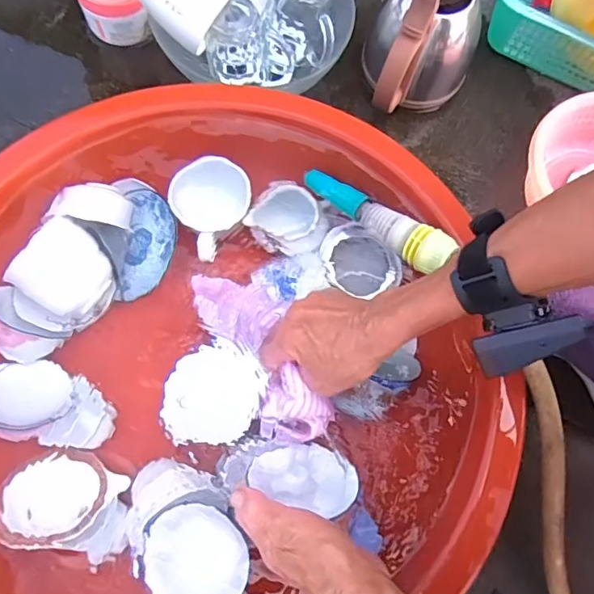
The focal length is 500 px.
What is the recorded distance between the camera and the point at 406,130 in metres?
0.66

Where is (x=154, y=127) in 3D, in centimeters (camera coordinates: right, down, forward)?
(-14.1, -16.8, 49.6)

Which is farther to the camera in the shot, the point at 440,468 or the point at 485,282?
the point at 440,468

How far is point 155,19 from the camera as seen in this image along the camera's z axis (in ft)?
1.82

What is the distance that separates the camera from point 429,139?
2.152 ft

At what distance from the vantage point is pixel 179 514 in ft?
1.36

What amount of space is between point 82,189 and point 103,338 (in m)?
0.15

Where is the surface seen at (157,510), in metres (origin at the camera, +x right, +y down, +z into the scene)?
(-0.116, 0.178, 0.420)

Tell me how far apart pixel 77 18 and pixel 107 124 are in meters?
0.30

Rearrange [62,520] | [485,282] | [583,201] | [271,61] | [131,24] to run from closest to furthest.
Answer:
1. [583,201]
2. [485,282]
3. [62,520]
4. [271,61]
5. [131,24]

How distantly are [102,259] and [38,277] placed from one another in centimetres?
5.9

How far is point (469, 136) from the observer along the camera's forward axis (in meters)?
0.66

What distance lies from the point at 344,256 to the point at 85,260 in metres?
0.25

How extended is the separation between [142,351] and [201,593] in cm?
20.4

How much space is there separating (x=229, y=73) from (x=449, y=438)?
0.47 metres

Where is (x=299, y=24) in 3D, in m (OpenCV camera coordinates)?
(0.003, -0.327, 0.597)

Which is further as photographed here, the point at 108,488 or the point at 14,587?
the point at 108,488

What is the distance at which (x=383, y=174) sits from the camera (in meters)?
0.50

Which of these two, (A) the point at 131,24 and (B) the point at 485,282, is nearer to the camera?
(B) the point at 485,282

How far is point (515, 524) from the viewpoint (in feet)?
1.72

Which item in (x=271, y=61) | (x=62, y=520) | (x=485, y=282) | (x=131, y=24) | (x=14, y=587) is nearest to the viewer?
(x=485, y=282)

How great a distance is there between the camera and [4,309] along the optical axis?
1.573 feet

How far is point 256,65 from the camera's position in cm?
58.5
